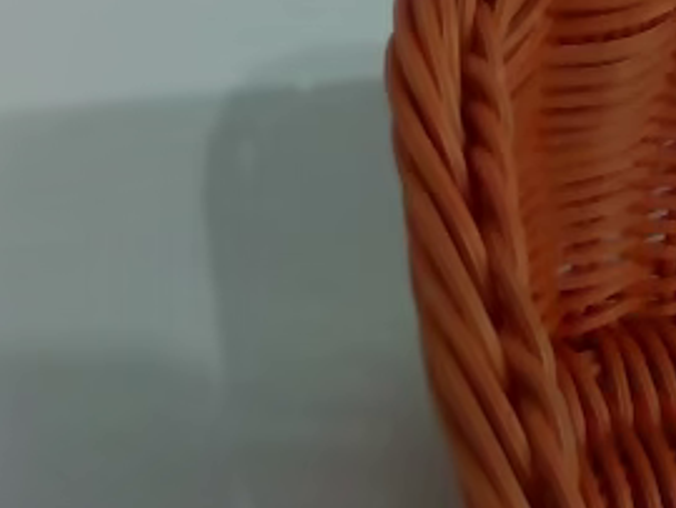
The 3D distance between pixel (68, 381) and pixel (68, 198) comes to 38 mm.
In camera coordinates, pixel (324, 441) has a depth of 286 mm.
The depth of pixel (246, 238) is 302 mm.
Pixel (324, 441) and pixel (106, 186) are 66 mm apart.
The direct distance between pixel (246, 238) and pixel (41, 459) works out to 61 mm.
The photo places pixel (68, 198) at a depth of 297 mm.
